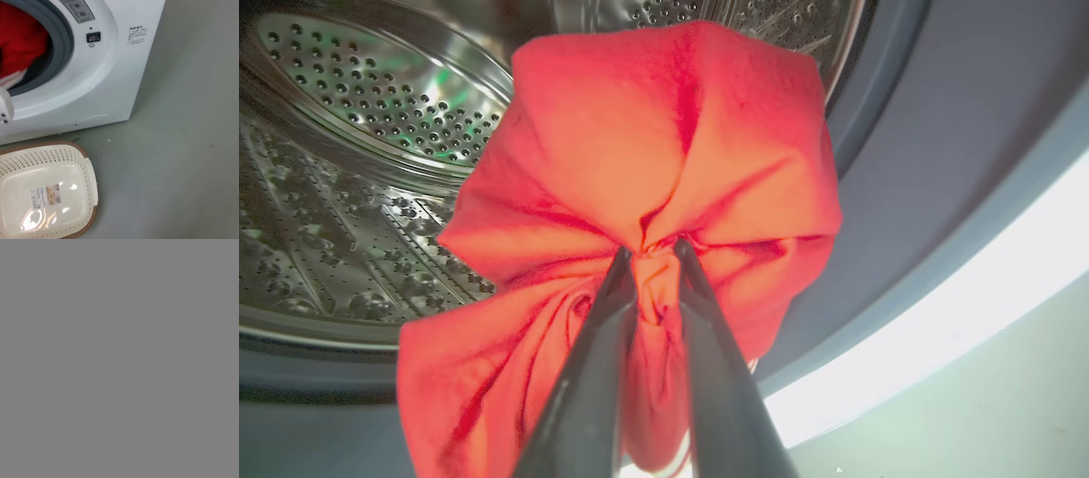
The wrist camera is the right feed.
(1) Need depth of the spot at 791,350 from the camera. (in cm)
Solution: The camera is 16.2 cm from the spot at 791,350.
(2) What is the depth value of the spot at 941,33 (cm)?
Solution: Roughly 11.0 cm from the viewpoint.
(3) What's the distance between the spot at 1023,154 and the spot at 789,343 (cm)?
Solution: About 11.7 cm apart.
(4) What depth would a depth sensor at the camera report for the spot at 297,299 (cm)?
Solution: The depth is 16.1 cm.
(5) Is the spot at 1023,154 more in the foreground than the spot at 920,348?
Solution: Yes
